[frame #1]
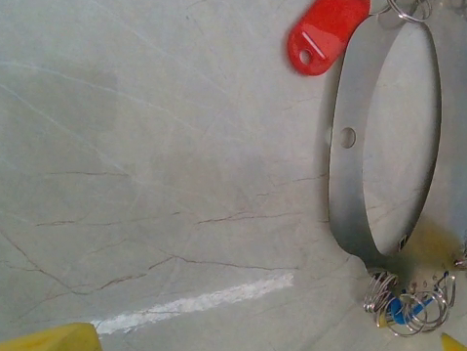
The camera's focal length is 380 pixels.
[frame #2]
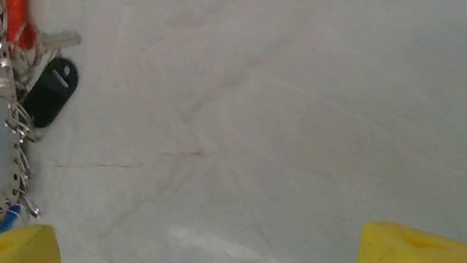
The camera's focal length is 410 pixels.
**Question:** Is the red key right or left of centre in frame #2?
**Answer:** Left.

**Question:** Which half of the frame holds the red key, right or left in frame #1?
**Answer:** Right.

